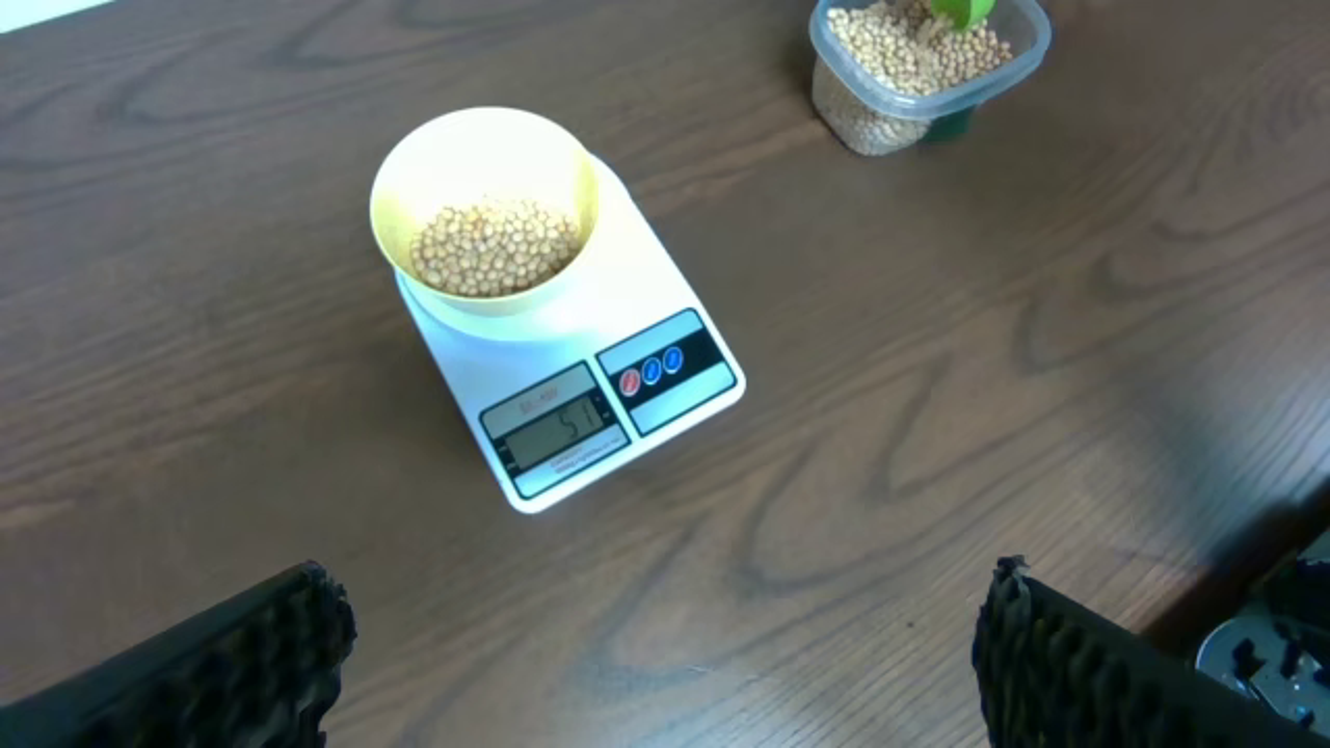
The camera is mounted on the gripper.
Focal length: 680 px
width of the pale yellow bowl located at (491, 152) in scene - 5 inches
